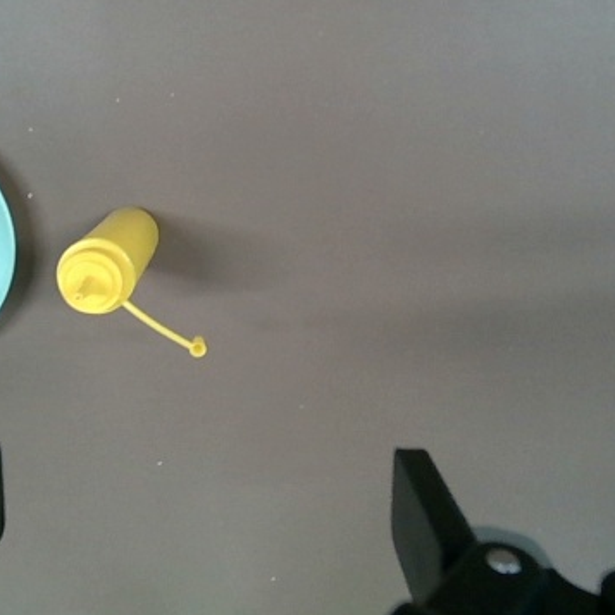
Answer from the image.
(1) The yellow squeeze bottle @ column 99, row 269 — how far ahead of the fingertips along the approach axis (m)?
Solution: 0.233 m from the fingertips.
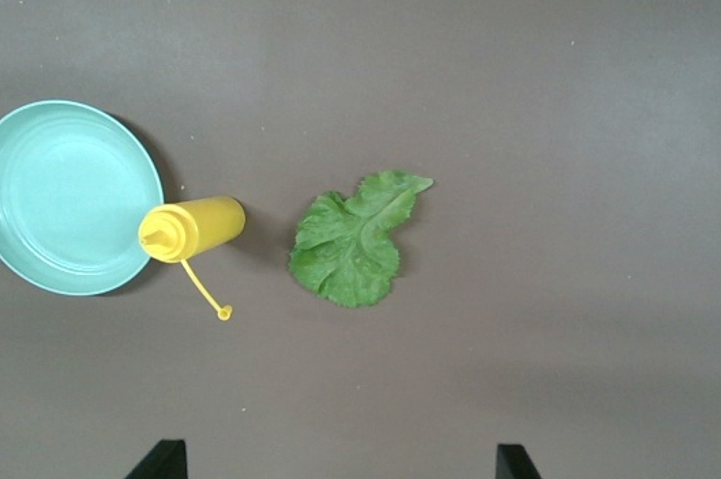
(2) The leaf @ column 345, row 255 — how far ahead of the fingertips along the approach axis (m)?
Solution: 0.389 m from the fingertips.
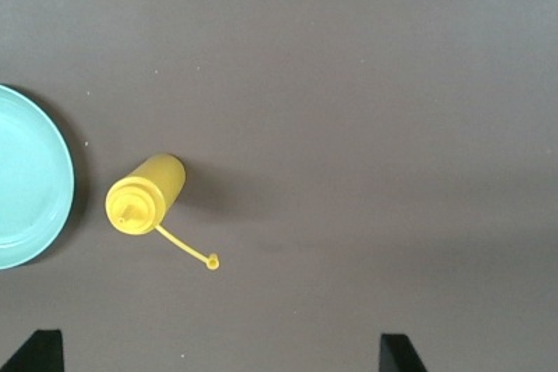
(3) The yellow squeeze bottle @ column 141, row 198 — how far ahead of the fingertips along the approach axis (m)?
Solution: 0.256 m from the fingertips.
